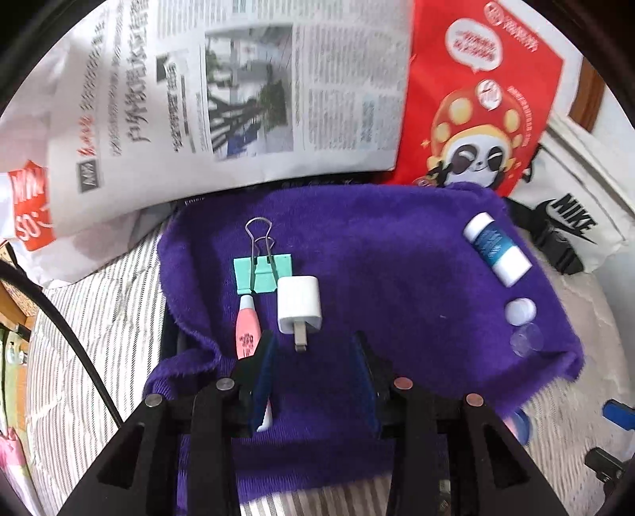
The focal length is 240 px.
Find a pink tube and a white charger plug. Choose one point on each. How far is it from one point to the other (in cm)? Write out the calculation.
Pink tube: pixel (247, 331), depth ≈ 14.7 cm
White charger plug: pixel (299, 307), depth ≈ 14.4 cm
Offset in the image plane ≈ 3.7 cm
Depth offset = 14.7 - 14.4 = 0.3 cm
Distance = sqrt(offset in the image plane^2 + depth offset^2) = sqrt(3.7^2 + 0.3^2) = 3.7 cm
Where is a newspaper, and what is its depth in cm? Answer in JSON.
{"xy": [239, 99], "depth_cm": 13.0}
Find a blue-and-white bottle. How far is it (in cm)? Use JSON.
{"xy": [497, 254], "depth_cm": 18.2}
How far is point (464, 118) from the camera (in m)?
0.17
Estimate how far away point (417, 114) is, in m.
0.17
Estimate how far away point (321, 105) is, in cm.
14.7
